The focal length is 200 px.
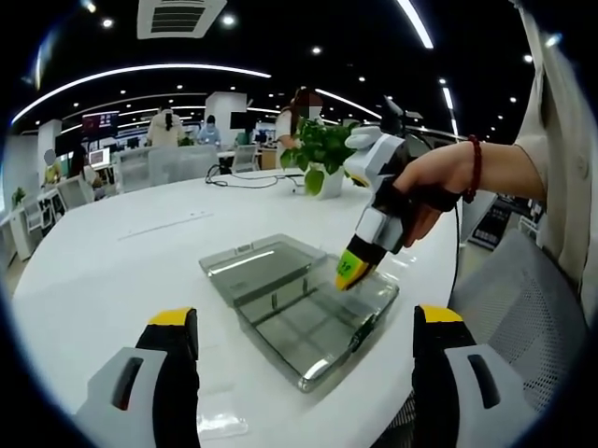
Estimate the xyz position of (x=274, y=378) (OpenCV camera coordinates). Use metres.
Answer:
(-0.029, 0.150, 0.145)

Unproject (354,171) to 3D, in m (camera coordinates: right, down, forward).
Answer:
(0.060, -0.061, 0.221)

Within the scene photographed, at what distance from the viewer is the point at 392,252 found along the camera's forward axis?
0.624 feet

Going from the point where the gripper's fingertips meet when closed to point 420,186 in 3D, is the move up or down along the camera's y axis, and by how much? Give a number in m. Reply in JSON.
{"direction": "up", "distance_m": 0.097}

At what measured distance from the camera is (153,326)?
0.213 feet

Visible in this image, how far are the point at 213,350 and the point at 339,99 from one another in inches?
240.10

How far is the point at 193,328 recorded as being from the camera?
83 millimetres

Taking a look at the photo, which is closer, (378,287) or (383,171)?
(383,171)

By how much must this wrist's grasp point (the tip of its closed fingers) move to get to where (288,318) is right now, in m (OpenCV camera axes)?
(-0.023, 0.058, 0.106)

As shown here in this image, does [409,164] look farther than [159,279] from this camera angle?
No

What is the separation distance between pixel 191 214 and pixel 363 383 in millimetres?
561

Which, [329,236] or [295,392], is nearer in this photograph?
[295,392]

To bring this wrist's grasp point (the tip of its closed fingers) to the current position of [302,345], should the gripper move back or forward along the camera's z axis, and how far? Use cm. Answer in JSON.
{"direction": "forward", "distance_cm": 7.0}

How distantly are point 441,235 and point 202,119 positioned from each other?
6.544 meters

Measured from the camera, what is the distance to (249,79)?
4.041 m

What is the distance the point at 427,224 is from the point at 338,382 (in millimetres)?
195

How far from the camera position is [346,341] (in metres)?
0.192

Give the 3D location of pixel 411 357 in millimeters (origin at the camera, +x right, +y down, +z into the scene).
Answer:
(124, 156, 162)

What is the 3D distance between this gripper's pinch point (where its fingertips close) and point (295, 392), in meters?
0.101

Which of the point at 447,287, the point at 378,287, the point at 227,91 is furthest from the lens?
the point at 227,91

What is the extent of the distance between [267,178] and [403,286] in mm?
881

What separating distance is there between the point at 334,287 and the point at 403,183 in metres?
0.179

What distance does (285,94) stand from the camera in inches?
195.27

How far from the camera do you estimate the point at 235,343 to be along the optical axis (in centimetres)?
17.8

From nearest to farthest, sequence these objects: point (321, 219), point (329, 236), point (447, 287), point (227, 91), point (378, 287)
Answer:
point (378, 287), point (447, 287), point (329, 236), point (321, 219), point (227, 91)

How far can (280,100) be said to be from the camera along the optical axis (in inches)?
205.41

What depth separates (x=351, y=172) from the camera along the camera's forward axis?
0.230 meters
